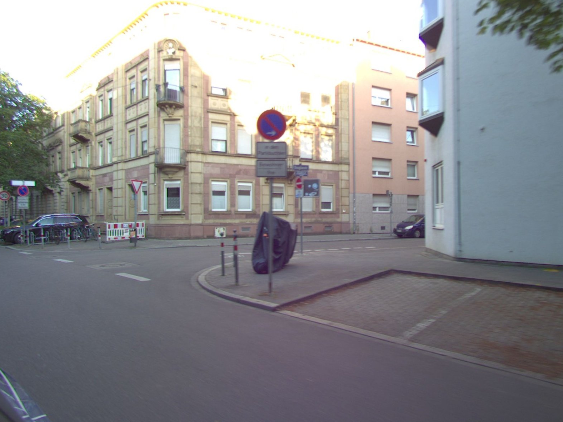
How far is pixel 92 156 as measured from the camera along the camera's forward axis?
28562mm

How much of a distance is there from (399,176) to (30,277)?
987 inches

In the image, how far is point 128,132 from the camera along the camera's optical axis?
2449 centimetres

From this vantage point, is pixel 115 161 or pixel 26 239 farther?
pixel 115 161

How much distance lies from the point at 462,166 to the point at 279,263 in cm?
573

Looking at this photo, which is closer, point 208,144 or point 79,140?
point 208,144

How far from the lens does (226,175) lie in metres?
22.4

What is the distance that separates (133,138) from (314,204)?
1295cm

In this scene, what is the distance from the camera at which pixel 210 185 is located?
22101 mm

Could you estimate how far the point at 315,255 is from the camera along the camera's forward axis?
12949mm

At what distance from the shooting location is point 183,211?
21.4 m

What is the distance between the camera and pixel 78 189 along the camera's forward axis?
29.5m

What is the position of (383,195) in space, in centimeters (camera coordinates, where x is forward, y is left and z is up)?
(2772, -800, 119)

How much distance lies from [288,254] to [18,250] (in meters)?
15.7

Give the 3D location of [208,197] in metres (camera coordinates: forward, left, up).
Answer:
(21.91, 4.43, 0.80)

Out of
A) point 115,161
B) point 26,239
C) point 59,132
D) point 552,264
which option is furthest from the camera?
point 59,132

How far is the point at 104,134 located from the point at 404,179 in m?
23.4

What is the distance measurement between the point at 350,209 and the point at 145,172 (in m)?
14.3

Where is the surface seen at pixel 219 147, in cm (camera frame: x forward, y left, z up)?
(2257, 385, 389)

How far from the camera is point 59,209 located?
1372 inches

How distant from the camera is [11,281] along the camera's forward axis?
832cm

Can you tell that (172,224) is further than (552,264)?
Yes

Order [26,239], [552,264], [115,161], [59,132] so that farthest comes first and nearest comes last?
[59,132]
[115,161]
[26,239]
[552,264]
